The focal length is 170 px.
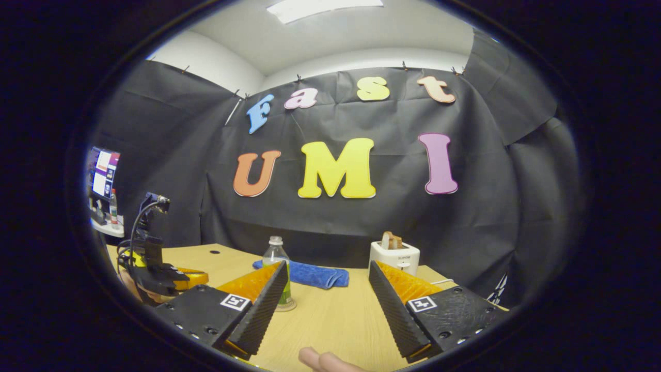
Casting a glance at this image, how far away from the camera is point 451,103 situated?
20.62 inches

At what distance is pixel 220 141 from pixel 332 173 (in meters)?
1.14

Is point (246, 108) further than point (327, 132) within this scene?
Yes

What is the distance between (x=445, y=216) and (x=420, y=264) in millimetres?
226

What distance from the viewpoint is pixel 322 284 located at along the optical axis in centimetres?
40.2

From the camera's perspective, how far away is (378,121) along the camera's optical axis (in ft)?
2.19

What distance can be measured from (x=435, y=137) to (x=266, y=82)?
9.339 ft

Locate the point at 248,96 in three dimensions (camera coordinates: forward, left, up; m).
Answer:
(1.296, 0.868, 1.103)

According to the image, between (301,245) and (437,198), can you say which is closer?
(437,198)

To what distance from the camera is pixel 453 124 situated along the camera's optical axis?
1.649 feet

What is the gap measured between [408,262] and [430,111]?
0.69m

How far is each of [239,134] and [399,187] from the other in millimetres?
1198

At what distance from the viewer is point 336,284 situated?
42.3 cm

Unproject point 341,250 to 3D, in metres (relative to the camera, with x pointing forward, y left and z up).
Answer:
(0.602, -0.035, -0.263)

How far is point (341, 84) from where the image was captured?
0.83m

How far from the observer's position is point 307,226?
66.1cm

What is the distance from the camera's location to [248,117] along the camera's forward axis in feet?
3.65

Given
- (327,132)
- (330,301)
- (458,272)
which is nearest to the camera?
(330,301)

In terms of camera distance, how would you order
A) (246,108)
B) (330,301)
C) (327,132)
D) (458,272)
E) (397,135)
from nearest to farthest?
1. (330,301)
2. (458,272)
3. (397,135)
4. (327,132)
5. (246,108)

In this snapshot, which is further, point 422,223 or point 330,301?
point 422,223

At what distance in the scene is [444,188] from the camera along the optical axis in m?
0.48

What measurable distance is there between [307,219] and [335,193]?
168mm

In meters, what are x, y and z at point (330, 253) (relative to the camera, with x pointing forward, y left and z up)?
(0.616, 0.005, -0.285)
